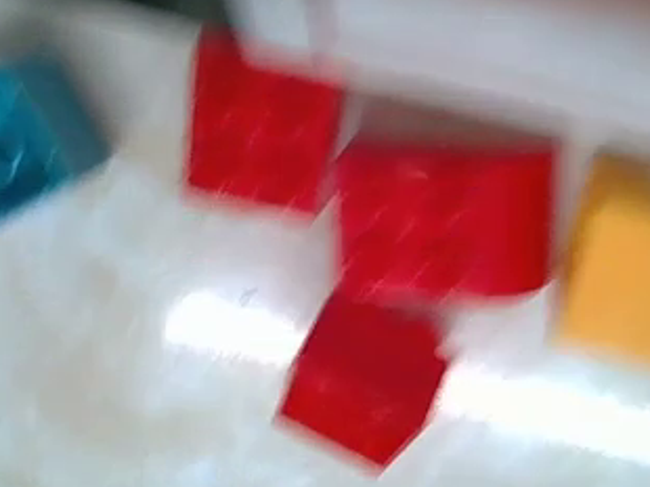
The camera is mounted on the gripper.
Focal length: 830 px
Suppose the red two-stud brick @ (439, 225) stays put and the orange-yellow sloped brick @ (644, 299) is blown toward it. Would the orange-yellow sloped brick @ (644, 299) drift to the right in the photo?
no
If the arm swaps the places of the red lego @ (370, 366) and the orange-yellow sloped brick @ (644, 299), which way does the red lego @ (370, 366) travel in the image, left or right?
right
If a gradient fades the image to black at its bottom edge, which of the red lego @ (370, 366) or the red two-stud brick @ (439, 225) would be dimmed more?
the red lego
